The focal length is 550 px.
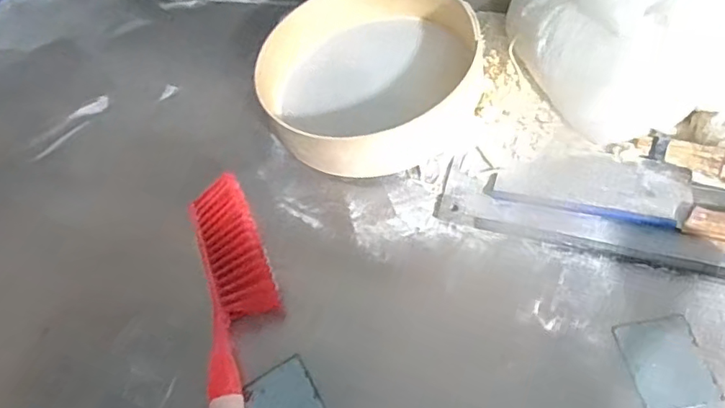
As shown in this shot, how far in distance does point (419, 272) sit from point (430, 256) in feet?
0.076

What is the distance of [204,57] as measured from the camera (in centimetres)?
89.5

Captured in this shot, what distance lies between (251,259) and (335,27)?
1.245 feet

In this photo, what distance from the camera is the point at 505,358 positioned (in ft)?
1.815

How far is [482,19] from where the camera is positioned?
795 millimetres

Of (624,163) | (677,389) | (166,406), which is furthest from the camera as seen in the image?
(624,163)

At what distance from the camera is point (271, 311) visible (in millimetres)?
621

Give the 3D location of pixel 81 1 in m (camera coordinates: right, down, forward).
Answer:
(-0.515, -0.373, 1.043)

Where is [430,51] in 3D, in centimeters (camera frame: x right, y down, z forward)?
(9.8, -21.9, 78.3)

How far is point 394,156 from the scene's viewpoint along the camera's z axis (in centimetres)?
70.3

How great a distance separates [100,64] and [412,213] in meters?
0.617

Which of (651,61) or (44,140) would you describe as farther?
(44,140)

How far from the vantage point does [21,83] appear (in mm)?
910

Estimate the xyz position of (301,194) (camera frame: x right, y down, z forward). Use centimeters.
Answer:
(-7.7, -1.3, 71.7)

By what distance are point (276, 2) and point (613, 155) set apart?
624 millimetres

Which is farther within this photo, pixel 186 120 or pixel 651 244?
pixel 186 120

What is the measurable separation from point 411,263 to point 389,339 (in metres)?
0.094

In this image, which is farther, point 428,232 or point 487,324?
point 428,232

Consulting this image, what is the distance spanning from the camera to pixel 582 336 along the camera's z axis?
55.5 centimetres

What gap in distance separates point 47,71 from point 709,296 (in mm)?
994

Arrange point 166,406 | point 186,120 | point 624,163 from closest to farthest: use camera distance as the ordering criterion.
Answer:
point 166,406, point 624,163, point 186,120

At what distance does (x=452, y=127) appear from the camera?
700 millimetres

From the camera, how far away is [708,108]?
628mm
